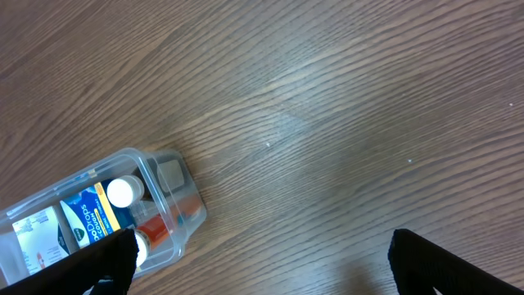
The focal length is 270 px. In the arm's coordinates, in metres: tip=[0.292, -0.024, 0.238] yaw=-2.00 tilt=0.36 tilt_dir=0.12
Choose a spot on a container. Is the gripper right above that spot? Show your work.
Container: pixel (160, 168)
Spot straight below the gripper: (298, 150)
Error right in the picture ≈ -0.153 m
Error up in the picture ≈ -0.016 m
Picture right, in the arm's axes = (cos(yaw), sin(yaw)) = (cos(-2.00), sin(-2.00)) = (-0.416, -0.909)
Picture up, in the arm's axes = (-sin(yaw), cos(yaw)) = (0.909, -0.416)
Move = error right × picture right + error up × picture up = -0.153 × (-0.416, -0.909) + (-0.016) × (0.909, -0.416) = (0.049, 0.146) m
Target = tip + move = (0.292, -0.024) + (0.049, 0.146) = (0.341, 0.122) m
Distance to move = √(0.049² + 0.146²) = 0.154 m
Lined up (within 0.02 m)? 0.154 ≥ 0.02, so no
